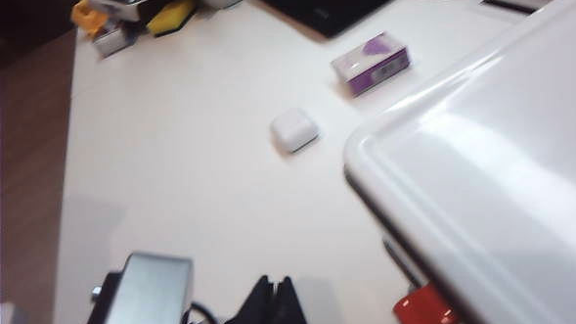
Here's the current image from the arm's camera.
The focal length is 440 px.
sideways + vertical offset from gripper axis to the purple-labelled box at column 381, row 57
Move the gripper 6.8 cm right and 10.6 cm down.

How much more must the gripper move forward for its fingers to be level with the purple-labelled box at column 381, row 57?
37.6 cm along the approach axis.

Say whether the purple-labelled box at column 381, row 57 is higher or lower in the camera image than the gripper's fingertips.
The purple-labelled box at column 381, row 57 is higher in the camera image.

